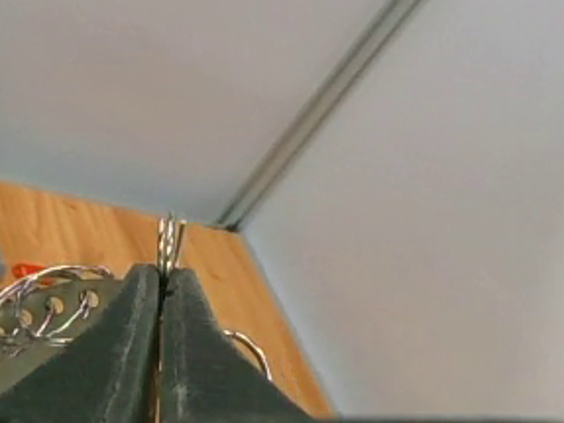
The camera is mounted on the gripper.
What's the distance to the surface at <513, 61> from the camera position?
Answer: 870 millimeters
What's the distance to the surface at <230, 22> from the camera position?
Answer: 896 millimeters
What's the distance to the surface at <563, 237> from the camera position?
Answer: 797 millimeters
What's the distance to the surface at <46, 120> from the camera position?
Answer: 876 millimeters
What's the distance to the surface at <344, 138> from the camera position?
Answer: 1024 millimeters
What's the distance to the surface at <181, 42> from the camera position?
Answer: 886 millimeters
